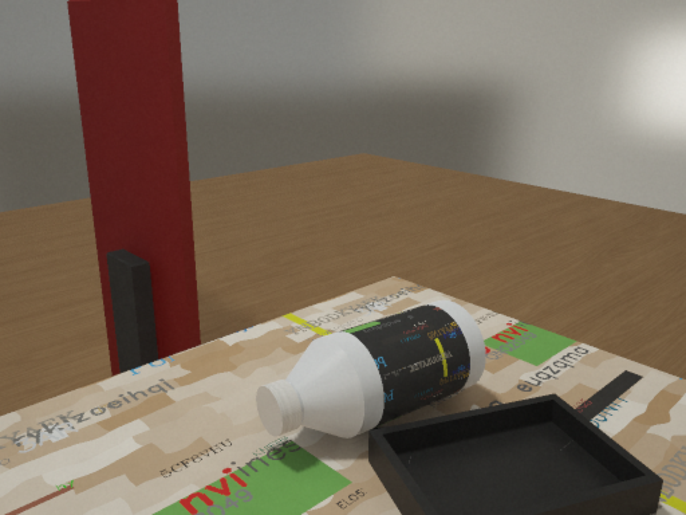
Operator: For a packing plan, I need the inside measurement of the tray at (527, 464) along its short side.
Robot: About 3.1 inches
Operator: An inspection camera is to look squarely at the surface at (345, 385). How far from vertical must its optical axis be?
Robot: About 62°
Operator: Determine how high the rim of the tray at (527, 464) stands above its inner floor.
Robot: About 0.6 inches
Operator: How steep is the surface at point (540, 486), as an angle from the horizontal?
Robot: About 0°
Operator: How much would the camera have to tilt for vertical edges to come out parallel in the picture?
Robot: About 19°
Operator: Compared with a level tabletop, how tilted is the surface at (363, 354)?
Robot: About 32°
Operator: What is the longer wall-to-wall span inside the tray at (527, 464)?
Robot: About 4.6 inches
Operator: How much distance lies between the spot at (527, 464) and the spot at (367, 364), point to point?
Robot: About 4.2 inches
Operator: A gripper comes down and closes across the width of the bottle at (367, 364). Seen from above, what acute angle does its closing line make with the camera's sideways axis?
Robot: About 53°
